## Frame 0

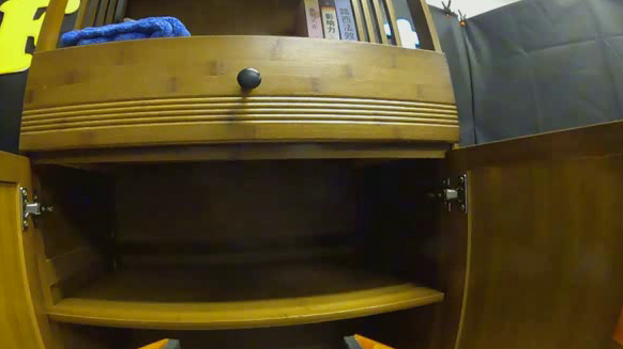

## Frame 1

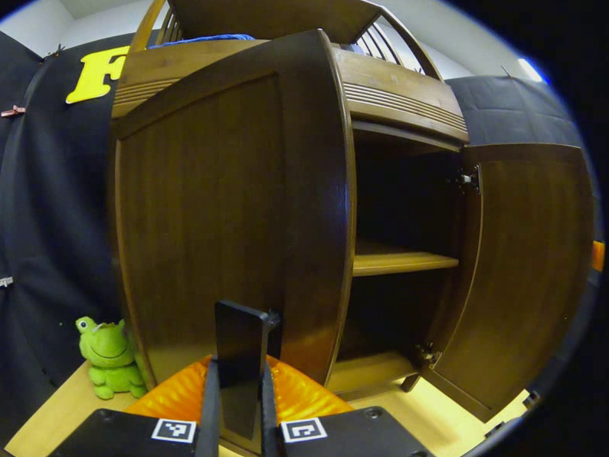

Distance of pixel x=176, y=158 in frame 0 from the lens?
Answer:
Roughly 36.5 cm from the viewpoint.
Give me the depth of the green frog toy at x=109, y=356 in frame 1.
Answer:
About 31.2 cm.
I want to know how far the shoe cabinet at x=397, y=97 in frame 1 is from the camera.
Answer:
Estimated at 32.3 cm.
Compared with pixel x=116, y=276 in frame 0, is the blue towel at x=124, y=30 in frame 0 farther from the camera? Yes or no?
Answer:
no
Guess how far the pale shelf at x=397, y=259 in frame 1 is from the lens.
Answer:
Depth: 40.1 cm.
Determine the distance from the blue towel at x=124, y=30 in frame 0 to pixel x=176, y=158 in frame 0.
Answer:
Straight line: 24.5 cm.
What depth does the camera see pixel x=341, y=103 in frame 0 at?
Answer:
It's 41.0 cm away.
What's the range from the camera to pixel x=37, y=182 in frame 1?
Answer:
43.3 cm, roughly.
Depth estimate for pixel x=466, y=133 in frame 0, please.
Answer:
Close to 120.7 cm.
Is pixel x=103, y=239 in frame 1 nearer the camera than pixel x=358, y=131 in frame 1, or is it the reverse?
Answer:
It looks like pixel x=358, y=131 in frame 1 is nearer.
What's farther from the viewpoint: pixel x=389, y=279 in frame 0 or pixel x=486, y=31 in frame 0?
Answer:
I'd go with pixel x=486, y=31 in frame 0.
